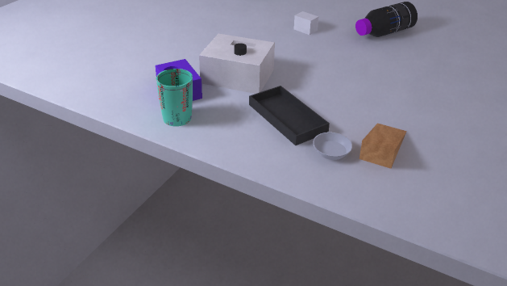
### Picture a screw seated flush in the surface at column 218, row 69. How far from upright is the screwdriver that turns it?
90 degrees.

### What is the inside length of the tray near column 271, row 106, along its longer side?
11 centimetres.

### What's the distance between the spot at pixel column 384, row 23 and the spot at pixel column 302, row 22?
15 centimetres.

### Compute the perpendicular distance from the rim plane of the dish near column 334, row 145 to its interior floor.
1 centimetre.

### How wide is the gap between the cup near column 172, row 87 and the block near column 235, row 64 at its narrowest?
8 centimetres.

